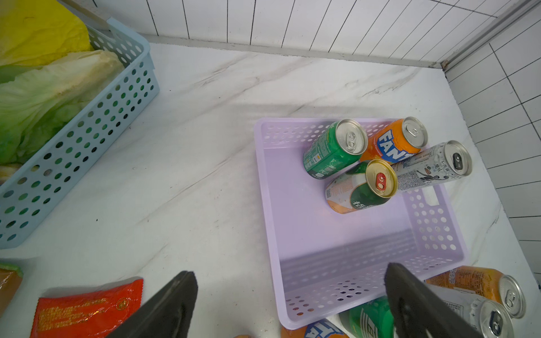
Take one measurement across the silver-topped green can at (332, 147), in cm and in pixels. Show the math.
Real size ≈ 5.9 cm
Edges: (320, 134), (349, 165)
Apparent size = √((349 − 320)² + (165 − 134)²) = 42 px
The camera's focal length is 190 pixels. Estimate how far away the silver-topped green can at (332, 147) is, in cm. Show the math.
Distance = focal length × real size / apparent size = 190 × 5.9 / 42 = 26.7 cm
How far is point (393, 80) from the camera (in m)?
0.514
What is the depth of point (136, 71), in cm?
25.7
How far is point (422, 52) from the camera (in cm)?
57.2
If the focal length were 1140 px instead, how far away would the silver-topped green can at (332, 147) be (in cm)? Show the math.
Distance = focal length × real size / apparent size = 1140 × 5.9 / 42 = 160.1 cm
